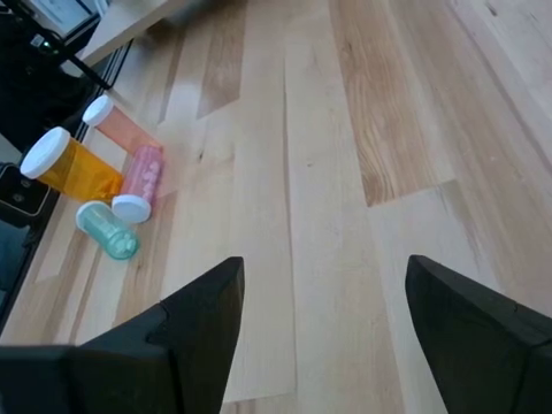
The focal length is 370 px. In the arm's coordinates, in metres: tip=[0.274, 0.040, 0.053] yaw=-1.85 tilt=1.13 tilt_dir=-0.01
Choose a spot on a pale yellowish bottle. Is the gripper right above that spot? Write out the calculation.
Pale yellowish bottle: at (59, 162)
Spot straight below the gripper: (390, 338)
Gap right in the picture ≈ -0.206 m
Gap up in the picture ≈ 0.147 m
Picture right, in the arm's axes = (cos(yaw), sin(yaw)) = (cos(-1.85), sin(-1.85)) = (-0.276, -0.961)
Picture up, in the arm's axes = (-sin(yaw), cos(yaw)) = (0.961, -0.276)
Move = gap right · picture right + gap up · picture up = -0.206 · (-0.276, -0.961) + 0.147 · (0.961, -0.276) = (0.198, 0.157) m
Target = tip + move = (0.274, 0.040) + (0.198, 0.157) = (0.472, 0.197) m
Length of the move = √(0.198² + 0.157²) = 0.253 m
Lined up (within 0.02 m)? 0.253 ≥ 0.02, so no
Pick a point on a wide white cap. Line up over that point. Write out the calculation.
Wide white cap: at (130, 206)
Spot straight below the gripper: (390, 338)
Gap right in the picture ≈ -0.162 m
Gap up in the picture ≈ 0.117 m
Picture right, in the arm's axes = (cos(yaw), sin(yaw)) = (cos(-1.85), sin(-1.85)) = (-0.276, -0.961)
Picture up, in the arm's axes = (-sin(yaw), cos(yaw)) = (0.961, -0.276)
Move = gap right · picture right + gap up · picture up = -0.162 · (-0.276, -0.961) + 0.117 · (0.961, -0.276) = (0.157, 0.123) m
Target = tip + move = (0.274, 0.040) + (0.157, 0.123) = (0.431, 0.163) m
Length of the move = √(0.157² + 0.123²) = 0.199 m
Lined up before moving (within 0.02 m)? 0.199 ≥ 0.02, so no
